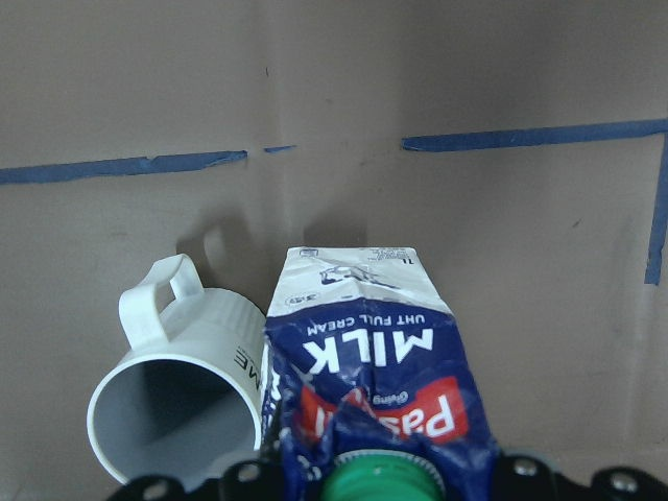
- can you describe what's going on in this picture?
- a blue and white carton of full cream milk with a green cap is right in front of the camera, by the dark gripper parts at the bottom edge. a white mug with some dark lettering lies on its side to the left of it. strips of blue tape are stuck on the plain brownish surface behind them.
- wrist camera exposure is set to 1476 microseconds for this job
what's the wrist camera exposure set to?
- 1476 microseconds
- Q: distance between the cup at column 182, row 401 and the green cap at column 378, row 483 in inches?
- 8.5in
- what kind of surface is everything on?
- a plain brownish surface, maybe cardboard, with blue tape
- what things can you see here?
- a milk carton, a white mug, strips of blue tape, part of the gripper
